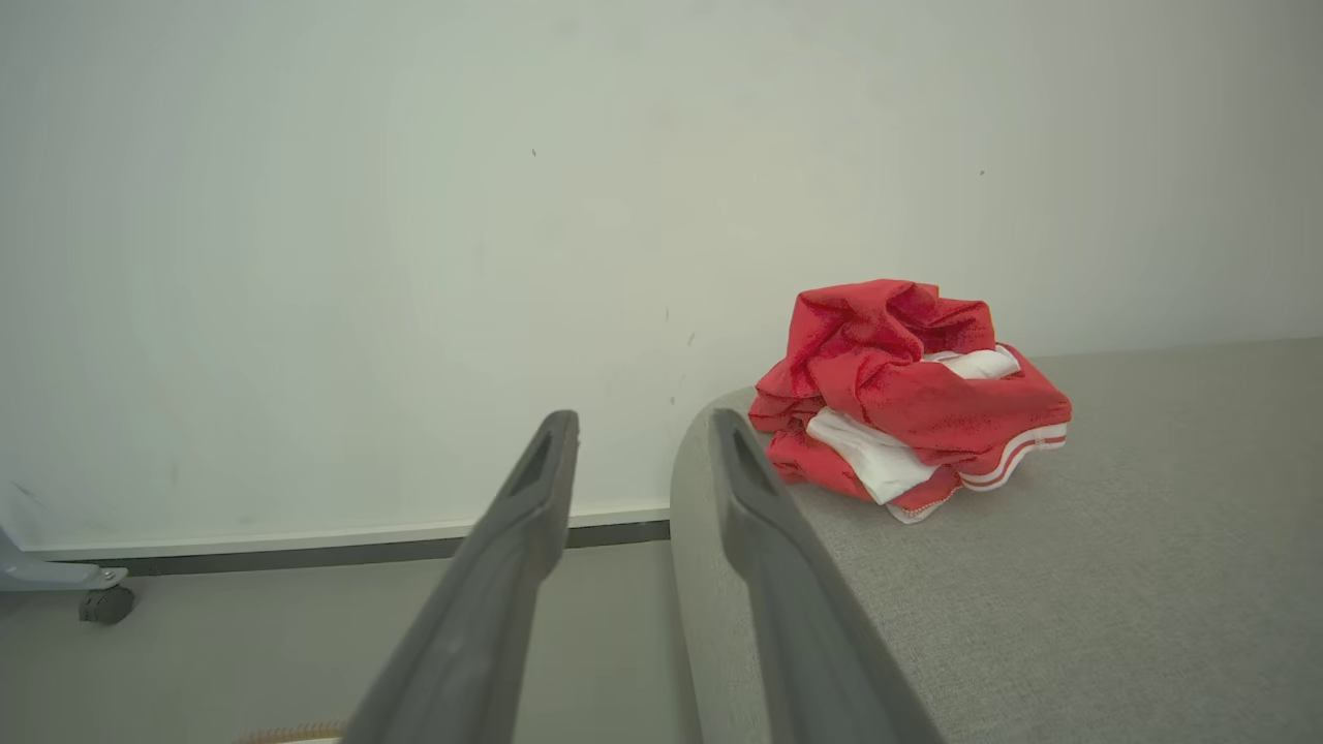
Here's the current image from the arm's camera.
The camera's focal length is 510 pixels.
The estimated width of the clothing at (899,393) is 180 millimeters.
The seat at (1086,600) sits 262 millimeters from the camera.
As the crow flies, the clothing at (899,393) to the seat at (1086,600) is 147 millimeters.
